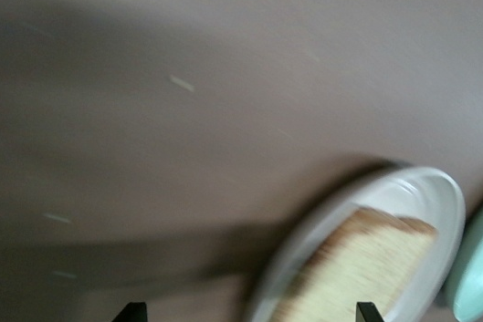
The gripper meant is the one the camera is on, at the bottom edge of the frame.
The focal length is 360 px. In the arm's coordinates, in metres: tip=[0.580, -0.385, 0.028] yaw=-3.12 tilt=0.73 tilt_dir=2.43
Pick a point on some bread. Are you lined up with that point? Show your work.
Bread: pixel (350, 286)
Going straight down, the gripper lands at: (218, 264)
Error right in the picture: about 0.065 m
Error up in the picture: about -0.027 m
Picture right, in the arm's axes = (cos(yaw), sin(yaw)) = (cos(-3.12), sin(-3.12)) = (-1.000, -0.022)
Picture up, in the arm's axes = (-sin(yaw), cos(yaw)) = (0.022, -1.000)
Move = error right * picture right + error up * picture up = 0.065 * (-1.000, -0.022) + (-0.027) * (0.022, -1.000) = (-0.066, 0.026) m
Goal = tip + move = (0.580, -0.385) + (-0.066, 0.026) = (0.514, -0.359) m
Length of the move = sqrt((-0.066)^2 + 0.026^2) = 0.071 m
Lined up (within 0.02 m)? 0.071 >= 0.02, so no
